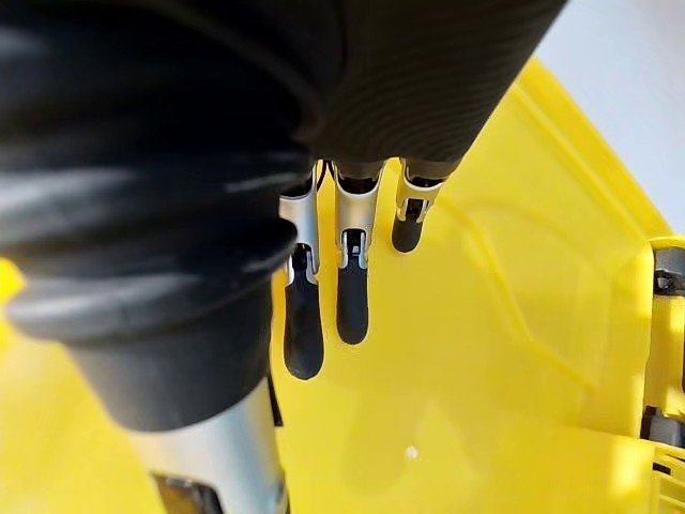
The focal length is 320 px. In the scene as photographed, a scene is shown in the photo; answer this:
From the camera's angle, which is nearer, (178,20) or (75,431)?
(178,20)

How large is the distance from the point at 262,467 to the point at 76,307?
0.046m

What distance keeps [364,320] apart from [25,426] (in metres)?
0.112

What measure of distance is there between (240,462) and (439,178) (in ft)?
0.342

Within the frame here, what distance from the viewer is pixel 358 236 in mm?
131

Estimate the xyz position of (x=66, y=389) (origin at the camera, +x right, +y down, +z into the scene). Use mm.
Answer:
(-75, 34, 90)

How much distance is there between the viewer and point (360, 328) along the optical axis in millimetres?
138

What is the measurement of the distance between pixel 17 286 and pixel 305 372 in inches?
3.64

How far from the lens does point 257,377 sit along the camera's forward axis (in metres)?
0.060

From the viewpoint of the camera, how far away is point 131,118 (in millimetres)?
37

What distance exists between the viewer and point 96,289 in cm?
4.4

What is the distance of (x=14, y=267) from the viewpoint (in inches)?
1.70

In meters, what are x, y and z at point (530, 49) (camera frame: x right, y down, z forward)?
(0.034, -0.037, 0.054)

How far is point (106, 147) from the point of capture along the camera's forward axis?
0.037 m

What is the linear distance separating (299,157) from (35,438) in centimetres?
10.1

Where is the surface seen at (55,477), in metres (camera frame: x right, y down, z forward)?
(-0.075, 0.056, 0.085)

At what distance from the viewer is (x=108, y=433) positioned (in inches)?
3.83

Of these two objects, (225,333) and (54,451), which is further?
(54,451)

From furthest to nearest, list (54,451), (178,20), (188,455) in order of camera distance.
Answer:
(54,451)
(188,455)
(178,20)

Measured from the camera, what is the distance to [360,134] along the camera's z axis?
6.9 cm

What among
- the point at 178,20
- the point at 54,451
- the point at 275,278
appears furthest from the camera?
the point at 275,278

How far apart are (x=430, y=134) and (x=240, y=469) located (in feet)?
0.256
